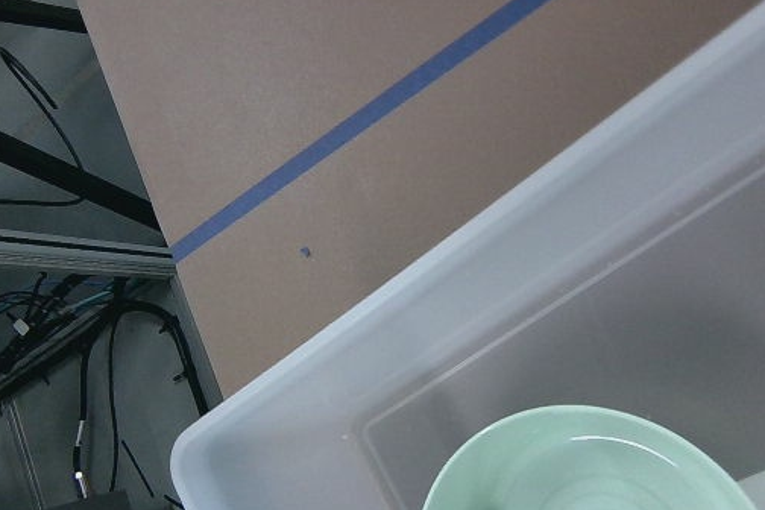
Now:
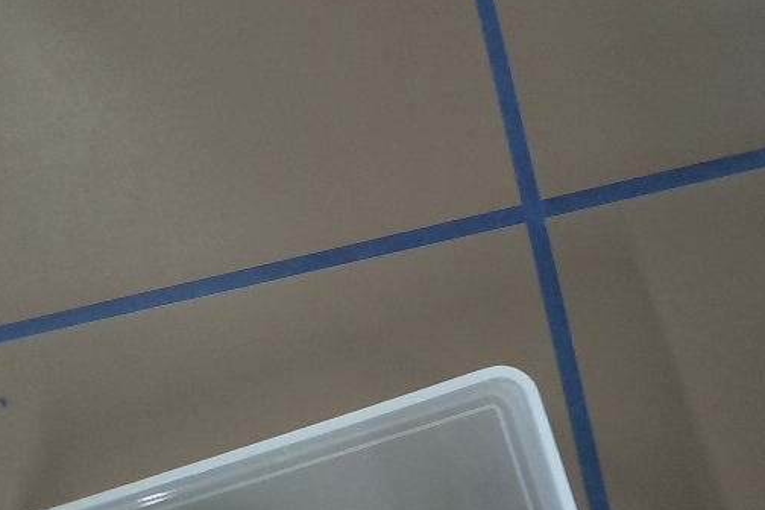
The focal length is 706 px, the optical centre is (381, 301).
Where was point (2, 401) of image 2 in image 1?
[305, 251]
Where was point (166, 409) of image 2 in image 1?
[508, 187]
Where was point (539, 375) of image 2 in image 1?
out of view
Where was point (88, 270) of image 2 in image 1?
[362, 61]
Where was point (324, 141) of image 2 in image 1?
out of view
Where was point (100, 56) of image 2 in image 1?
out of view
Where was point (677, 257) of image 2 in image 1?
out of view
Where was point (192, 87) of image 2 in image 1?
out of view
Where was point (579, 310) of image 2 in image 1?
out of view
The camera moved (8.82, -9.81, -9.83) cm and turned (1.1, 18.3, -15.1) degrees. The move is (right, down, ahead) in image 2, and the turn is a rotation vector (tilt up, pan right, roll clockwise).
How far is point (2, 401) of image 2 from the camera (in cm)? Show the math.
Same point in image 1: (305, 251)
Lens distortion: small
Without the rotation = (305, 251) rotated by (-1.1, -18.3, 15.1) degrees = (79, 210)
Disparity in y = 210 − 401 = -191 px
Pixels from centre = 210 − 301 = -91 px
Depth = (focal length × move down − pixels from centre × move ahead) ÷ disparity = (706 × (-9.81) − (-91) × (-9.83)) ÷ (-191) = (-6925.86 − 894.53) ÷ (-191) = -7820.39 ÷ (-191) = 40.9 cm
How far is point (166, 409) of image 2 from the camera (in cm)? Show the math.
Same point in image 1: (508, 187)
Lens distortion: small
Without the rotation = (508, 187) rotated by (-1.1, -18.3, 15.1) degrees = (306, 209)
Disparity in y = 209 − 409 = -200 px
Pixels from centre = 209 − 301 = -92 px
Depth = (focal length × move down − pixels from centre × move ahead) ÷ disparity = (706 × (-9.81) − (-92) × (-9.83)) ÷ (-200) = (-6925.86 − 904.36) ÷ (-200) = -7830.22 ÷ (-200) = 39.2 cm
